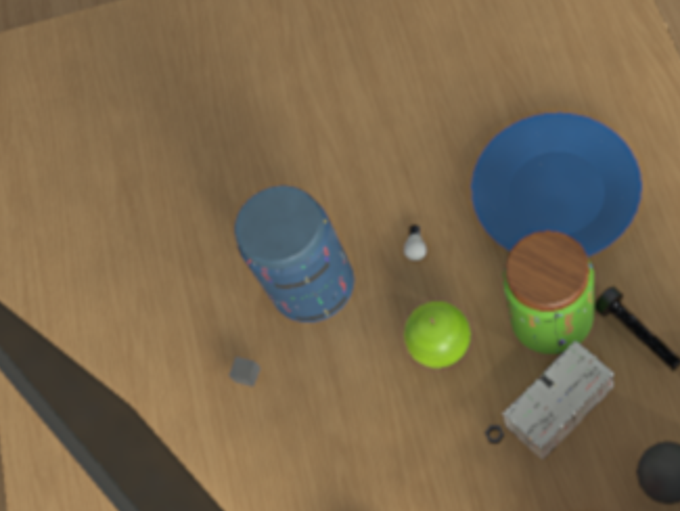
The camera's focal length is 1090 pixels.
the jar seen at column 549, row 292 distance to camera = 37.1 inches.
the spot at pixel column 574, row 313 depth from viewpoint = 37.7 inches.
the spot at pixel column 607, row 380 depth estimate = 38.4 inches.
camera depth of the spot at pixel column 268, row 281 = 40.3 inches.
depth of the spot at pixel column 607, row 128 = 43.8 inches.
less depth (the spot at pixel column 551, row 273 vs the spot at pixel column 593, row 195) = The spot at pixel column 551, row 273.
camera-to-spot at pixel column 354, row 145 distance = 46.8 inches.
